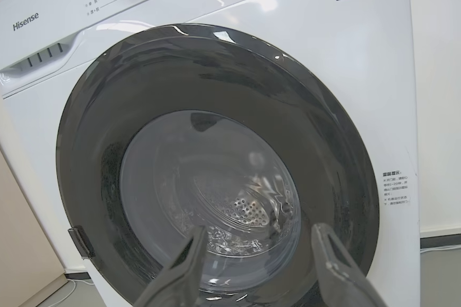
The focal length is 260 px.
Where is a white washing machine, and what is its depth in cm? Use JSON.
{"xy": [212, 112], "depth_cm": 29.0}
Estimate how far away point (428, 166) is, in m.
0.678
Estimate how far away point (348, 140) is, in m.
0.267
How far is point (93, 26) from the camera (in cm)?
27.5
